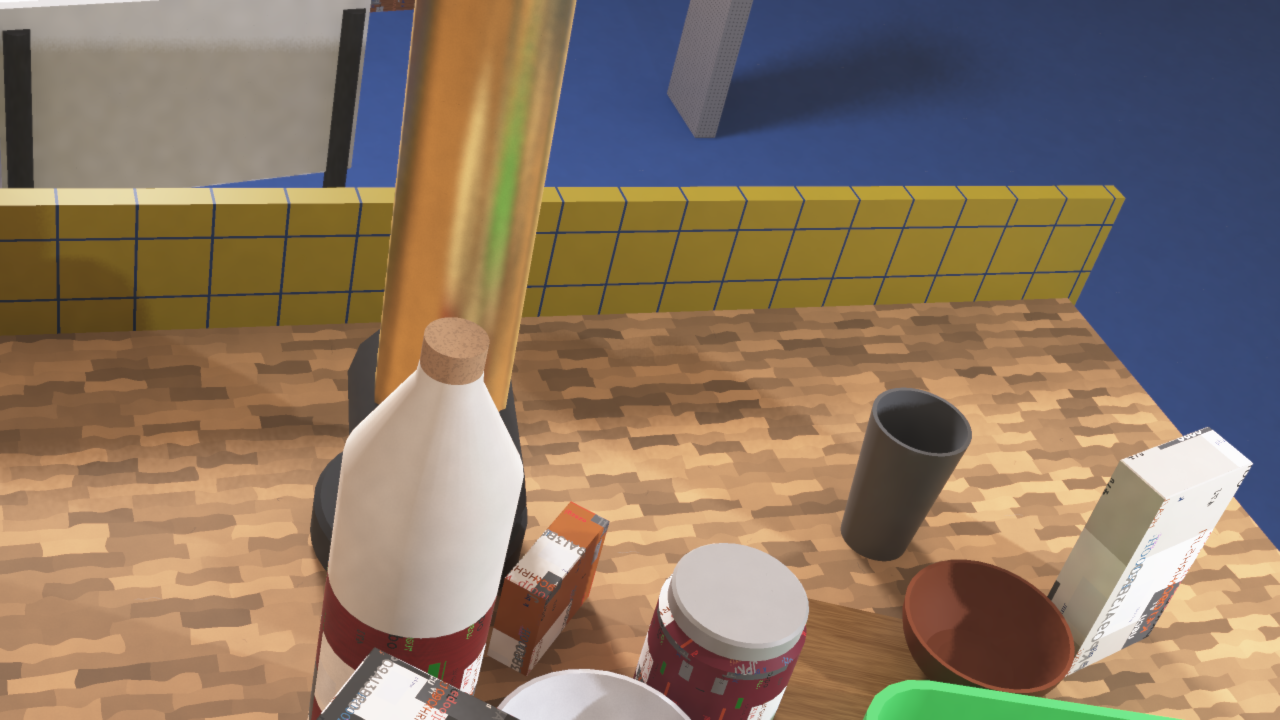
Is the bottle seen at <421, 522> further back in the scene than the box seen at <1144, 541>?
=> no
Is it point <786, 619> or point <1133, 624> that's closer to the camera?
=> point <786, 619>
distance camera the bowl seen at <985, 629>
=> 42.9 in
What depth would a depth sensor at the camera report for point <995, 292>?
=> 56.5 in
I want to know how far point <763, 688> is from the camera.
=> 36.2 in
